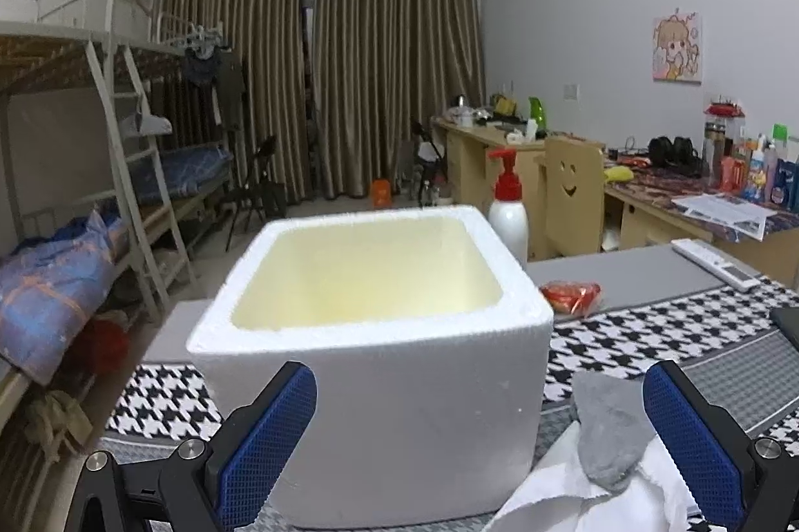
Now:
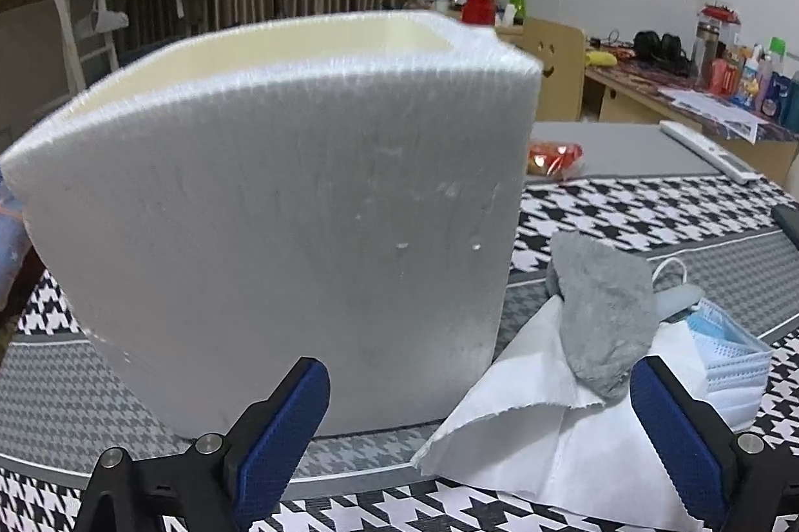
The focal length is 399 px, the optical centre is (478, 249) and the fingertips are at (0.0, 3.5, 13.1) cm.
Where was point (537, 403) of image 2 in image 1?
[561, 495]
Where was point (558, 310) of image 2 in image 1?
[577, 432]
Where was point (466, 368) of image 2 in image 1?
[514, 477]
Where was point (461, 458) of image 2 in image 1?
out of view
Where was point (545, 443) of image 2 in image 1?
[568, 523]
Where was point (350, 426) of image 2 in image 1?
[430, 517]
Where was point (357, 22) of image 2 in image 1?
[417, 222]
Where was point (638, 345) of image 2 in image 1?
[634, 453]
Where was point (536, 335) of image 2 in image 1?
[560, 452]
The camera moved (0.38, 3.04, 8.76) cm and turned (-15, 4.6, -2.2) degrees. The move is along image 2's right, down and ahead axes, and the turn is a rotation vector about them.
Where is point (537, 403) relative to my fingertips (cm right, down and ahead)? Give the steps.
Match in image 1: (561, 495)
Lens distortion: too large to triangulate
Depth by eye ≈ 14.0 cm
Right of the camera ≈ 2.2 cm
Down from the camera ≈ 5.8 cm
From the fingertips = (right, down, depth) - fingertips = (2.2, 5.8, 14.0) - (0.0, 3.5, 13.1) = (2.2, 2.3, 0.9) cm
If I closed now, would that point be between the fingertips? no
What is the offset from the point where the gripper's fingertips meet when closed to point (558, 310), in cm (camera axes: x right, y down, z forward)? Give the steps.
Match in image 1: (577, 432)
Lens distortion: too large to triangulate
Depth by eye ≈ 20.4 cm
Right of the camera = (x - centre x) * depth / focal length = (558 - 478) * 20.4 / 399 = 4.1 cm
Down from the camera = (y - centre y) * depth / focal length = (310 - 249) * 20.4 / 399 = 3.1 cm
From the fingertips = (right, down, depth) - fingertips = (4.1, 3.1, 20.4) - (0.0, 3.5, 13.1) = (4.1, -0.4, 7.3) cm
If I closed now, would that point be between the fingertips? no
